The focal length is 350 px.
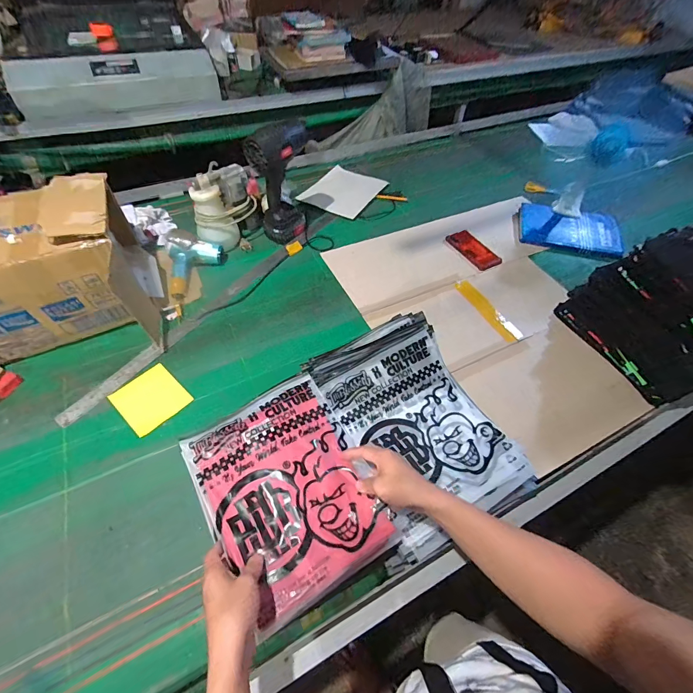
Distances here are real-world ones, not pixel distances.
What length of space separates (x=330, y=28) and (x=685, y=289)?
5.572 ft

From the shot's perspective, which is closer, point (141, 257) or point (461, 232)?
point (141, 257)

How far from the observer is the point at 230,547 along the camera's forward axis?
1.595 feet

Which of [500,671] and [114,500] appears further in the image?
[114,500]

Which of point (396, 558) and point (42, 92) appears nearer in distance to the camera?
point (396, 558)

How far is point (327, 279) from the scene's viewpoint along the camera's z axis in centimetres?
92.9

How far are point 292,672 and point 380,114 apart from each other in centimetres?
208.9

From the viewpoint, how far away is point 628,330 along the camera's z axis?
2.472ft

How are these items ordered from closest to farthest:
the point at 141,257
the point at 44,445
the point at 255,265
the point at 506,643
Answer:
the point at 506,643 < the point at 44,445 < the point at 141,257 < the point at 255,265

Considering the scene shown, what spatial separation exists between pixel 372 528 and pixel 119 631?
0.379 meters

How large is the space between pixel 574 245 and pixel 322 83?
4.493ft

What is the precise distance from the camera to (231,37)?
1885 mm

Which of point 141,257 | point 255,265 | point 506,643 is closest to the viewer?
point 506,643

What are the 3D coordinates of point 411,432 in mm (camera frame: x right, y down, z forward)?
(119, 159, 653)

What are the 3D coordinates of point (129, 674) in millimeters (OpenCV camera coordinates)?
(-328, 496, 535)

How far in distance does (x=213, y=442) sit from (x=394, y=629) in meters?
1.036

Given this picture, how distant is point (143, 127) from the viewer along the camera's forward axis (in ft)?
5.220

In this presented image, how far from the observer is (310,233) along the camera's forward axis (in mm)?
1038

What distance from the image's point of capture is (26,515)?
0.581m

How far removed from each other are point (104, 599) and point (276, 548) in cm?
27.8

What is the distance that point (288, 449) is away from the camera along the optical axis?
56.3 cm

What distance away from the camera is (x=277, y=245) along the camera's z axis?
3.282ft

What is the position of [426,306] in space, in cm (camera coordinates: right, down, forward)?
(19.8, -9.9, 87.7)
